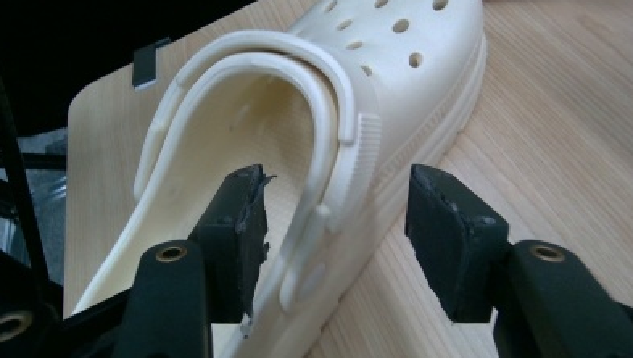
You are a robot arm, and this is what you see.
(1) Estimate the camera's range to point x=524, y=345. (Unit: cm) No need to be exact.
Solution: 6 cm.
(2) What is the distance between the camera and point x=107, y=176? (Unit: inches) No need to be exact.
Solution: 9 in.
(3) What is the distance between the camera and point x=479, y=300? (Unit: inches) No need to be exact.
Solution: 3 in.
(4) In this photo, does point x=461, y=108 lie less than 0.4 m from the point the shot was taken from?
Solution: Yes.
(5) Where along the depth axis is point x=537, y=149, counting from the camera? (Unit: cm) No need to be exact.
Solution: 18 cm.
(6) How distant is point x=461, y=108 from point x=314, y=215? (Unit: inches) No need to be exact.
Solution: 4 in.
